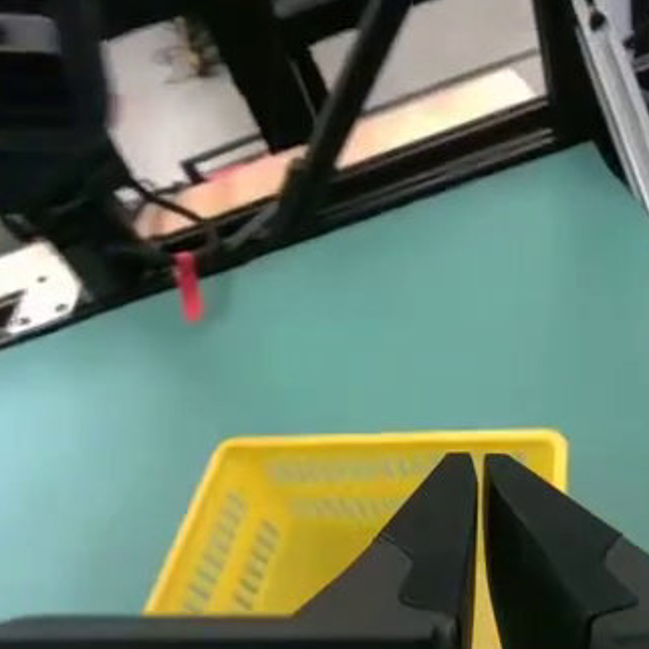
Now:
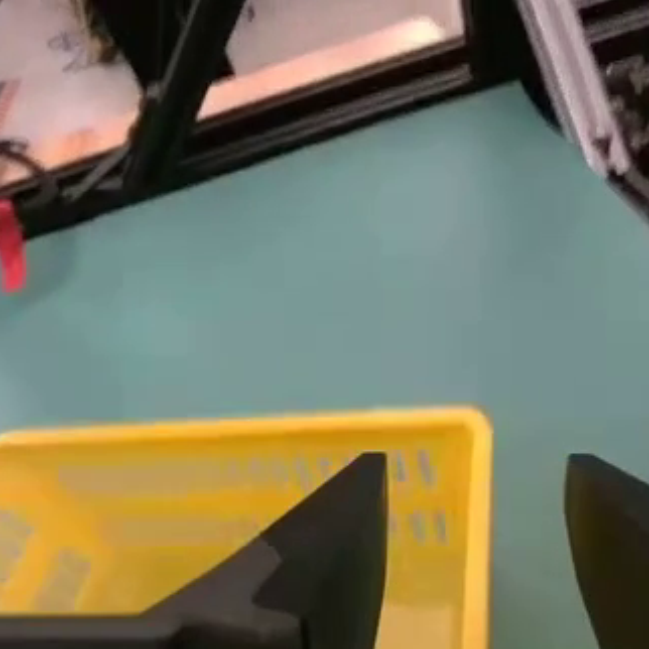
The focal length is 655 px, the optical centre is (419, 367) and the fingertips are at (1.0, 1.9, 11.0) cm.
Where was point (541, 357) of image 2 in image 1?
[608, 383]
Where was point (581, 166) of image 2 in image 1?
[645, 219]
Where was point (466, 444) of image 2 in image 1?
[549, 455]
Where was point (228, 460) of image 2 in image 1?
[385, 460]
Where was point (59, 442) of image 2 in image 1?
[272, 447]
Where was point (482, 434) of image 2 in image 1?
[561, 448]
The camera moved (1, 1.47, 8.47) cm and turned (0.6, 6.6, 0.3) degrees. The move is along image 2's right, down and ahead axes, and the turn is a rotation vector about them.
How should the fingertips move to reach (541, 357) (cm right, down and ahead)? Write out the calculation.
Same point in image 1: (608, 383)
Lens distortion: small
With the camera's turn undone = (608, 383) rotated by (-0.6, -6.6, -0.3) degrees = (529, 389)
Parallax in y = 389 - 357 = 32 px
Pixels from centre = 389 - 367 = 22 px
Depth = (focal length · move down - pixels from centre · move ahead) / parallax = (655 · 1.47 - 22 · 8.47) / 32 = (962.85 - 186.34) / 32 = 776.51 / 32 = 24.3 cm
Right of the camera = (x - centre x) · depth / focal length = (541 - 419) · 24.3 / 655 = 4.5 cm
Down from the camera = (y - centre y) · depth / focal length = (357 - 367) · 24.3 / 655 = -0.4 cm
Offset = (right, down, depth) - fingertips = (4.5, -0.4, 24.3) - (1.0, 1.9, 11.0) = (3.5, -2.3, 13.3) cm
Would closing now pinch that exact spot? no
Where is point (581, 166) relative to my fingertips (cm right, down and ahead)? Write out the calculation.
Same point in image 1: (645, 219)
Lens distortion: small
With the camera's turn undone = (645, 219) rotated by (-0.6, -6.6, -0.3) degrees = (562, 230)
Parallax in y = 230 - 166 = 64 px
Pixels from centre = 230 - 367 = -137 px
Depth = (focal length · move down - pixels from centre · move ahead) / parallax = (655 · 1.47 - (-137) · 8.47) / 64 = (962.85 - (-1160.39)) / 64 = 2123.24 / 64 = 33.2 cm
Right of the camera = (x - centre x) · depth / focal length = (581 - 419) · 33.2 / 655 = 8.2 cm
Down from the camera = (y - centre y) · depth / focal length = (166 - 367) · 33.2 / 655 = -10.2 cm
Offset = (right, down, depth) - fingertips = (8.2, -10.2, 33.2) - (1.0, 1.9, 11.0) = (7.2, -12.1, 22.2) cm
Would closing now pinch that exact spot? no
